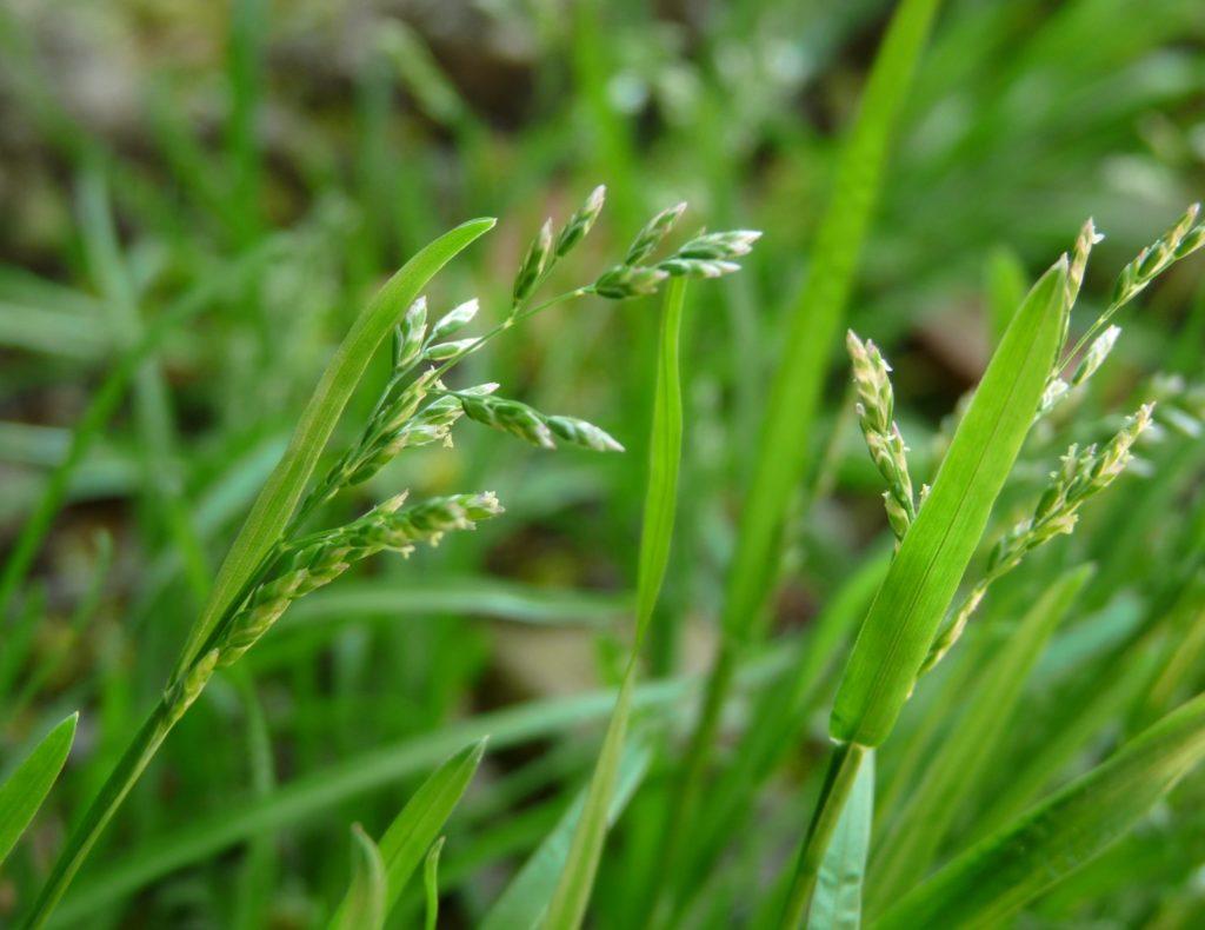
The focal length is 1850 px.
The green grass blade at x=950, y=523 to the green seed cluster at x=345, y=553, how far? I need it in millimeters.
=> 32 mm.
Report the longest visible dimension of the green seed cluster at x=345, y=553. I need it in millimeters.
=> 18 mm.
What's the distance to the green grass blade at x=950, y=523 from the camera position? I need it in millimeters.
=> 100 mm.
